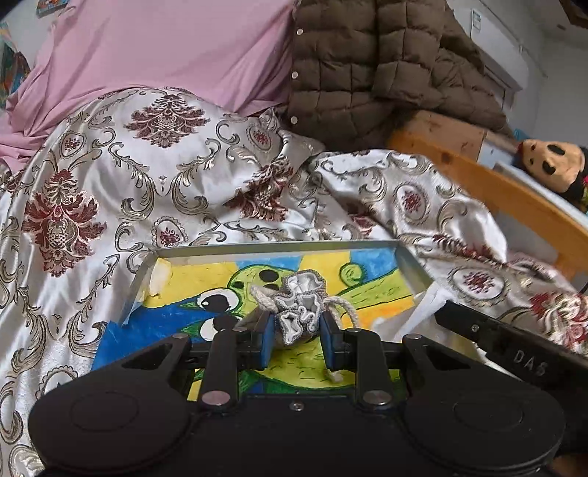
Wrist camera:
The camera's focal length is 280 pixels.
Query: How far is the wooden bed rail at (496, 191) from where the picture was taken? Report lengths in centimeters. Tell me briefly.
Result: About 38.4 cm from the camera.
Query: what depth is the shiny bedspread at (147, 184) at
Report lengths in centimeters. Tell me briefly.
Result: I'd estimate 38.7 cm.
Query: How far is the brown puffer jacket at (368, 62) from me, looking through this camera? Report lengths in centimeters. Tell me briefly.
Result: The depth is 55.7 cm.
